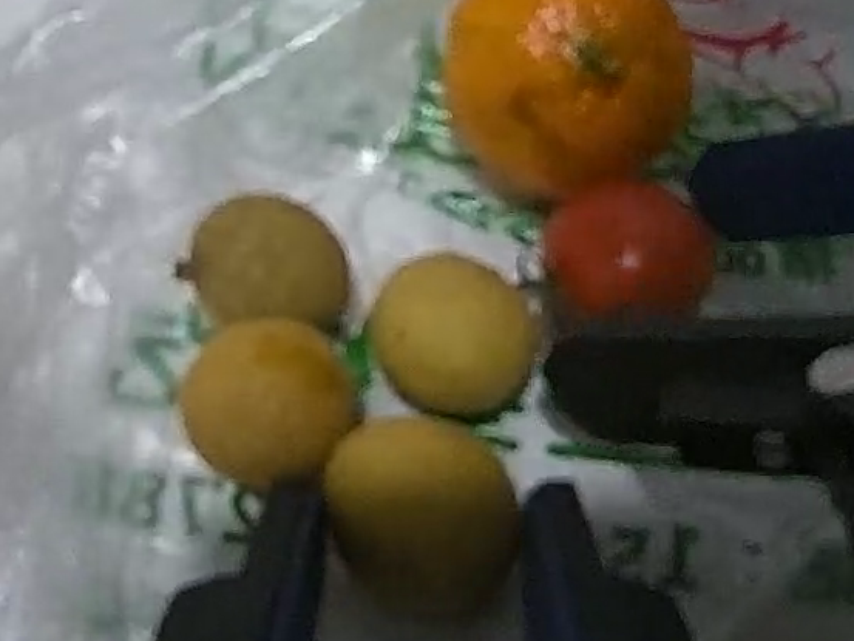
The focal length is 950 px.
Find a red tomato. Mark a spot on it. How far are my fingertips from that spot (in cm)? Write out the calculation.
Where the fingertips would meet: at (413, 522), depth ≈ 13.1 cm
Red tomato: at (624, 249), depth ≈ 14.0 cm
Ahead = object depth − fingertip depth = 14.0 − 13.1 = 0.9 cm
Right of the fingertips ≈ 3.2 cm
Down from the fingertips ≈ -3.9 cm
Distance = √(ahead² + right² + down²) = √(0.9² + 3.2² + (-3.9)²) = 5.1 cm
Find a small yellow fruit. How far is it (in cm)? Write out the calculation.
Pixel: (264, 396)
Opposite edges: (216, 470), (318, 334)
Apparent size = √((318 − 216)² + (470 − 334)²) = 170 px
Real size ≈ 2.4 cm
Distance from the camera = focal length × real size ÷ apparent size = 950 × 2.4 ÷ 170 = 13.4 cm
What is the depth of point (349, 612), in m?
0.127
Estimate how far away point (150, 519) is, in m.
0.134
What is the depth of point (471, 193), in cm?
17.4
